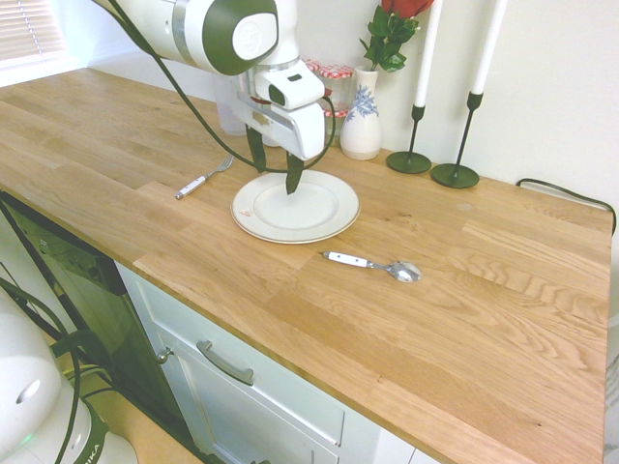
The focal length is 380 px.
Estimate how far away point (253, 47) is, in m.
0.418
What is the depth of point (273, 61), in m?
0.490
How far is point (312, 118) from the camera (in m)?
0.514
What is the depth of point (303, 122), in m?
0.507
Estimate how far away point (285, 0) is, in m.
0.447
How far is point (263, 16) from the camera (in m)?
0.409
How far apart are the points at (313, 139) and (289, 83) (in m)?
0.080
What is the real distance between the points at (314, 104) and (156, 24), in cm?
21.0
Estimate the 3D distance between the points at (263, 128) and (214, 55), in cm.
19.6
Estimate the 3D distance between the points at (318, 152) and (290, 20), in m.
0.170
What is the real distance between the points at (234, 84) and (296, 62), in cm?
13.9
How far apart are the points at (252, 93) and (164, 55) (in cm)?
11.9
